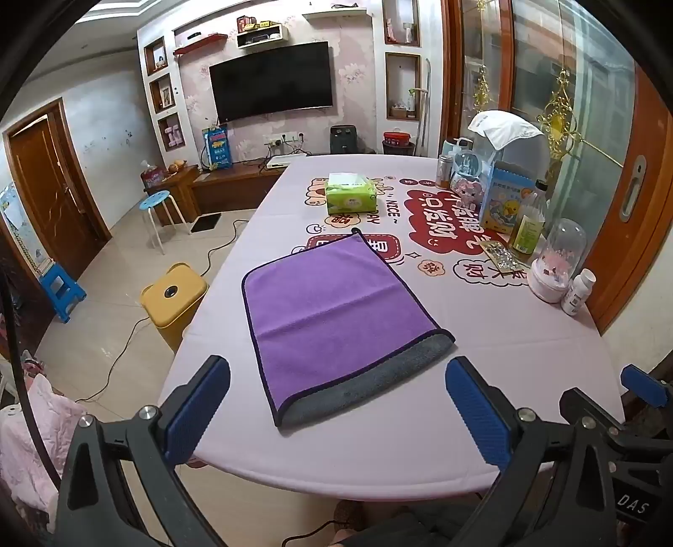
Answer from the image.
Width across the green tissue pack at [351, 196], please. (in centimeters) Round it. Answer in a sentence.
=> For the green tissue pack at [351, 196], the width is 13 cm.
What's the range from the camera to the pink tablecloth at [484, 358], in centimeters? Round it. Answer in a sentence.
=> The distance from the camera to the pink tablecloth at [484, 358] is 36 cm.
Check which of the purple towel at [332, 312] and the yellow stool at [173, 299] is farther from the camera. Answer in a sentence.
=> Of the purple towel at [332, 312] and the yellow stool at [173, 299], the one farther from the camera is the yellow stool.
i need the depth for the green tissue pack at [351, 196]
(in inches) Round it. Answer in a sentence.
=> The green tissue pack at [351, 196] appears at a camera distance of 25 in.
